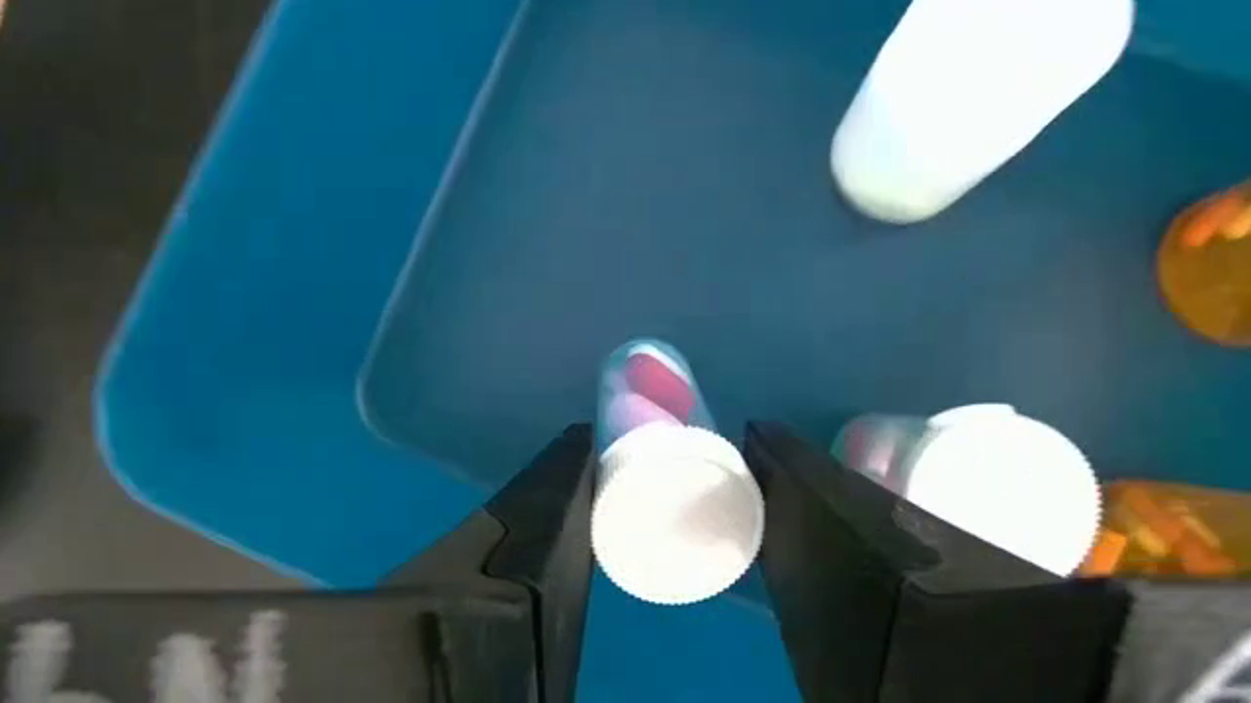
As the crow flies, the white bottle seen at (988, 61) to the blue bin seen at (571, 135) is 0.10 metres.
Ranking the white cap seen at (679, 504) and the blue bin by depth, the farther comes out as the blue bin.
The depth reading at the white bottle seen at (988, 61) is 0.10 metres.
